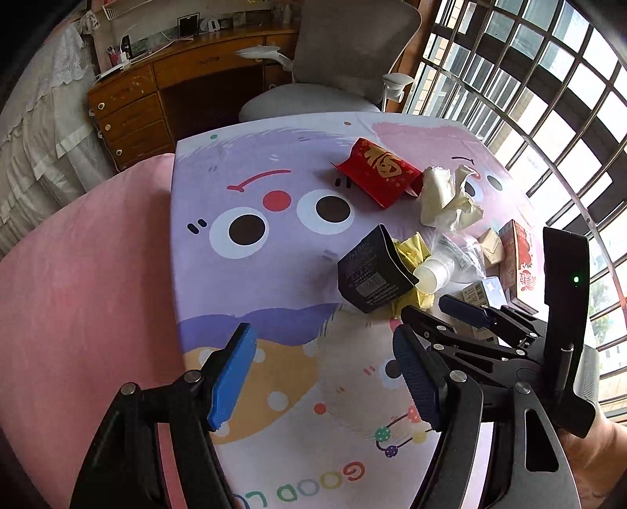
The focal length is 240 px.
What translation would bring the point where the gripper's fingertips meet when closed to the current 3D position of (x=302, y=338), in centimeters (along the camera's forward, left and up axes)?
(7.7, 1.8, -2.8)

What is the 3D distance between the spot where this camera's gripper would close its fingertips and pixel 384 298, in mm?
83

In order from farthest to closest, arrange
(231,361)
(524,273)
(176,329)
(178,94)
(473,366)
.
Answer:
1. (178,94)
2. (524,273)
3. (176,329)
4. (473,366)
5. (231,361)

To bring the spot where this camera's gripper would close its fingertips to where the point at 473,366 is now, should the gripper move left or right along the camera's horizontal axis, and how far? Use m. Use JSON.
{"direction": "right", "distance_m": 0.086}

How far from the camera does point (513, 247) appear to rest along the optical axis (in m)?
0.247

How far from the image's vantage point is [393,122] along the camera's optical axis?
40.1cm

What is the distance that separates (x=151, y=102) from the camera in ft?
2.211

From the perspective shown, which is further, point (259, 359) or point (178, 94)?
point (178, 94)

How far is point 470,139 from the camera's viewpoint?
1.446ft

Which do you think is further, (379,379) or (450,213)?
(450,213)

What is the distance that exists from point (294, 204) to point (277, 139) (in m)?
0.142

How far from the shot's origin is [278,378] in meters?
0.189

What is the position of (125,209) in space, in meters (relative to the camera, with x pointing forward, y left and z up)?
(0.386, 0.438, 0.131)

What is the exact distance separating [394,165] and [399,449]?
309 mm

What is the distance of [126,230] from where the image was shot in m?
0.366

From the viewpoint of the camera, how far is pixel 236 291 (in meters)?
0.218

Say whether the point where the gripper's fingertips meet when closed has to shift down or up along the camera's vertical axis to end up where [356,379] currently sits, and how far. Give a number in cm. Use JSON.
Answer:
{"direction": "down", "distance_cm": 6.3}

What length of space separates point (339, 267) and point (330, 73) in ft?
3.167

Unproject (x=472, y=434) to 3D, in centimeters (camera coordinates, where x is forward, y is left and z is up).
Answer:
(4.6, -4.2, -4.7)

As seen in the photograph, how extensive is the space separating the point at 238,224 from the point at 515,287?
0.332 metres

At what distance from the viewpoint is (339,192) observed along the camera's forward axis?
0.946ft

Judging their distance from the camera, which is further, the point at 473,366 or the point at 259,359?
the point at 259,359

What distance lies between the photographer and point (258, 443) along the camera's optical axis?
0.160m

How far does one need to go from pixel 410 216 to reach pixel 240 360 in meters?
0.264

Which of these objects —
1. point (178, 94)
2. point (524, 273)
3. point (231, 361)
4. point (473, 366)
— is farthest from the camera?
point (178, 94)

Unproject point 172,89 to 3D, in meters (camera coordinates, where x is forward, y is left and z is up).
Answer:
(0.691, 0.683, 0.810)

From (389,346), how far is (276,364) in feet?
0.345
